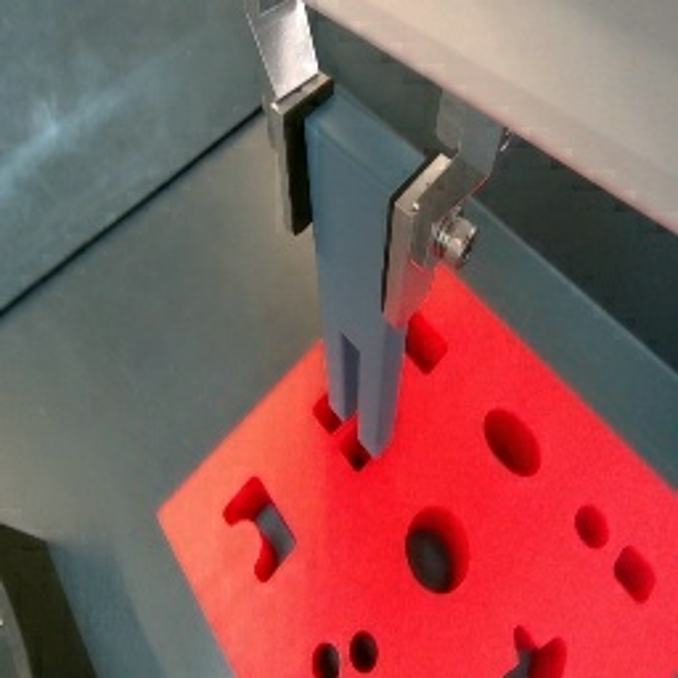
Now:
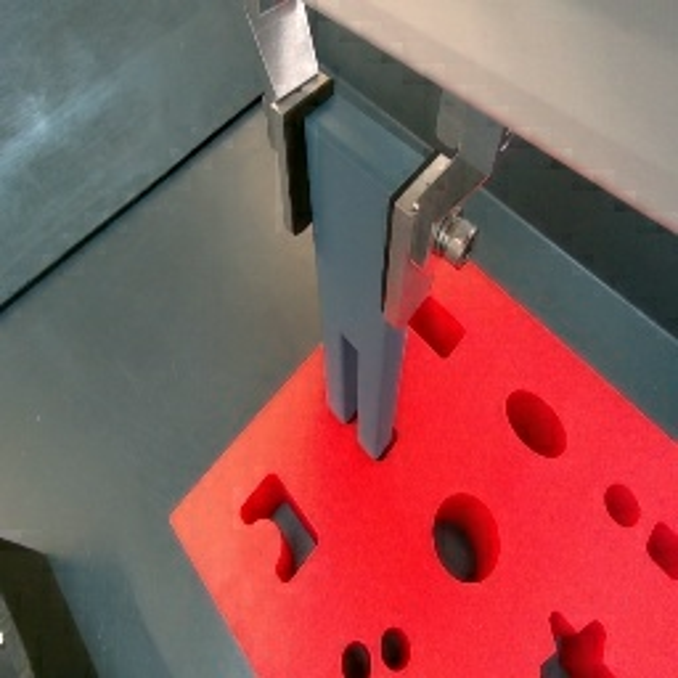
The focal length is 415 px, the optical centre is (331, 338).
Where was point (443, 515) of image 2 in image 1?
[418, 526]
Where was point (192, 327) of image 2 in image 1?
[189, 329]
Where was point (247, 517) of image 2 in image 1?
[230, 517]
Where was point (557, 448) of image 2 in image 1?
[532, 468]
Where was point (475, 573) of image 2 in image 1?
[447, 584]
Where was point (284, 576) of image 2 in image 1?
[263, 575]
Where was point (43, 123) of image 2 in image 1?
[54, 128]
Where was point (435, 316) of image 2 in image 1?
[421, 333]
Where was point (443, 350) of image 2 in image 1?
[426, 367]
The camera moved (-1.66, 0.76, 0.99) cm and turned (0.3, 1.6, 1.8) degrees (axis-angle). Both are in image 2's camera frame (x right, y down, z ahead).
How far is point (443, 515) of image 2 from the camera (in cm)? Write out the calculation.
In image 1: (418, 526)
Lens distortion: small, but non-square pixels can throw off triangulation
Estimated depth ≈ 25.3 cm
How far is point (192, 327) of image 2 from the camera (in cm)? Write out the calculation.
In image 1: (189, 329)
Lens distortion: small
With the camera's turn undone = (189, 329) rotated by (-0.3, -1.6, -1.8) degrees = (176, 336)
Disparity in x = 176 − 192 = -16 px
Pixels from centre = 176 − 331 = -155 px
Depth = (focal length × move right − pixels from centre × move ahead) / disparity = (415 × (-1.66) − (-155) × 0.99) / (-16) = (-688.9 − (-153.45)) / (-16) = -535.45 / (-16) = 33.5 cm
